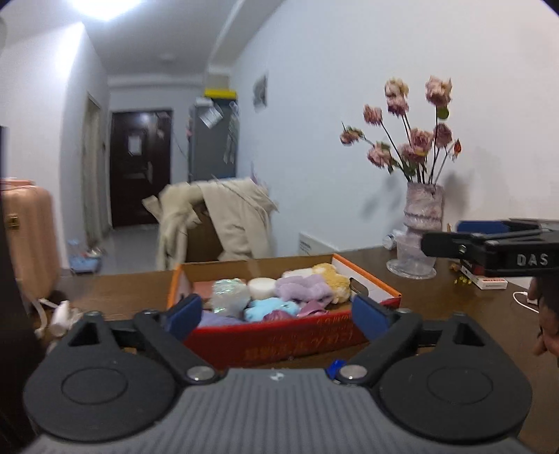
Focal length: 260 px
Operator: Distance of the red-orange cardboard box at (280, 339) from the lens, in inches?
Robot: 12 in
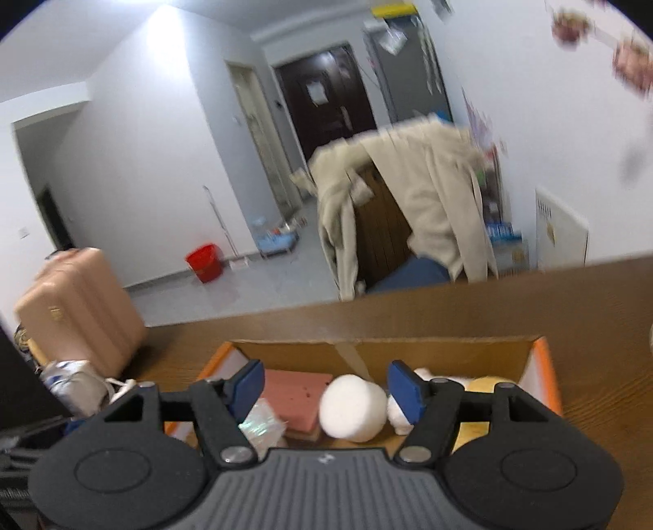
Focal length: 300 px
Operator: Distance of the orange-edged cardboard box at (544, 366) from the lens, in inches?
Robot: 7 in
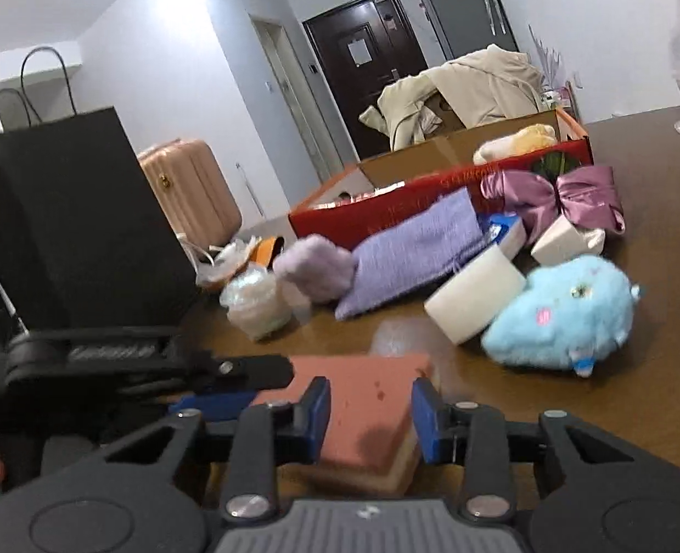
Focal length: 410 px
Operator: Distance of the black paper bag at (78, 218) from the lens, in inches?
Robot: 16 in
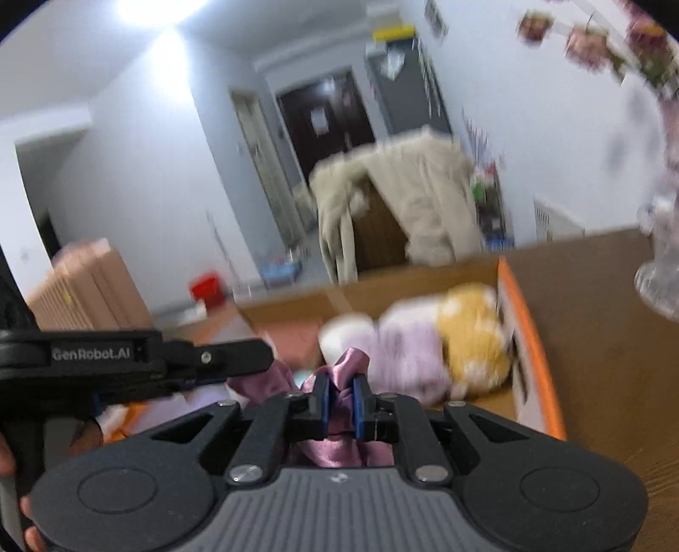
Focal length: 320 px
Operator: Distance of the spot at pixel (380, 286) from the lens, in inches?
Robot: 13 in
